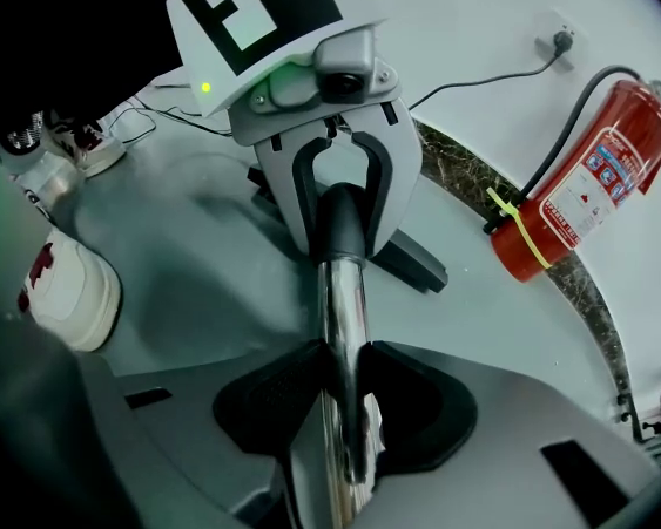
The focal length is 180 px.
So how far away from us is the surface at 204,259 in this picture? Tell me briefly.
About 166 mm.

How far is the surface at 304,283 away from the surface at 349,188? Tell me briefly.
Straight line: 99 mm.

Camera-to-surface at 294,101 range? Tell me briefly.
70 mm or so.

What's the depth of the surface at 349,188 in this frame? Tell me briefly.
I'd say 143 mm.

